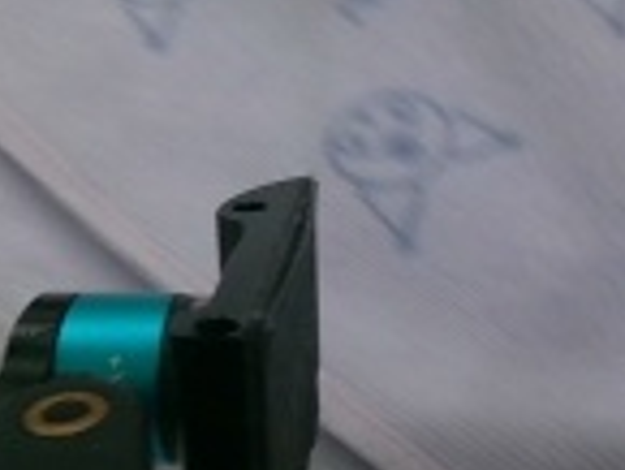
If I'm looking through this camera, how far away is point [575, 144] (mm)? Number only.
164
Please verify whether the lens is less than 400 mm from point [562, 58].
Yes.
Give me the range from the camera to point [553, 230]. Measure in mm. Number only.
153
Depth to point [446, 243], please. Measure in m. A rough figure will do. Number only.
0.15
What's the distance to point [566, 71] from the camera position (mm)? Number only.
173
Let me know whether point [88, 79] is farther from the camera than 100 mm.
Yes.
